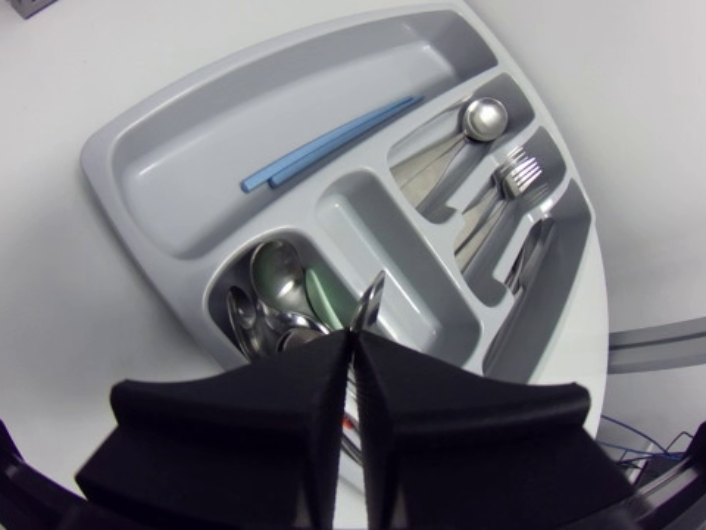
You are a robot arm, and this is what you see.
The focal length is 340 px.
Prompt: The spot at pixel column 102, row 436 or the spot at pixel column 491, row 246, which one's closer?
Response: the spot at pixel column 102, row 436

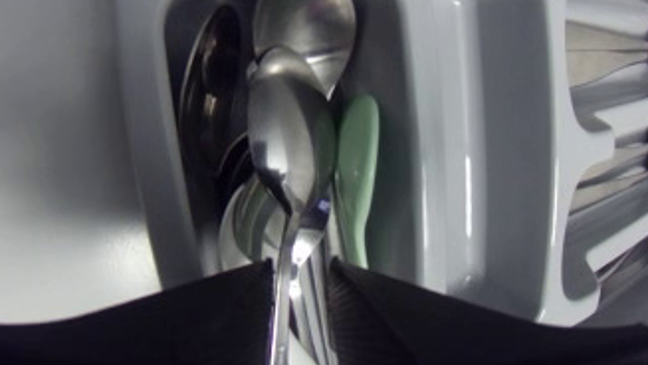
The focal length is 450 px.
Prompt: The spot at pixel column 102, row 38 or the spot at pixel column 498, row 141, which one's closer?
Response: the spot at pixel column 102, row 38

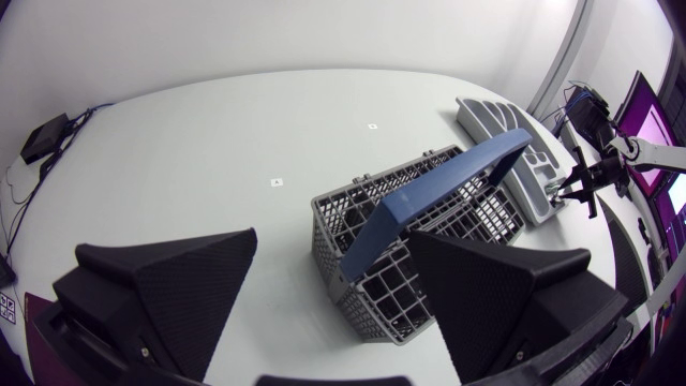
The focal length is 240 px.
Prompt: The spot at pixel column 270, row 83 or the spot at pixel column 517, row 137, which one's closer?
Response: the spot at pixel column 517, row 137

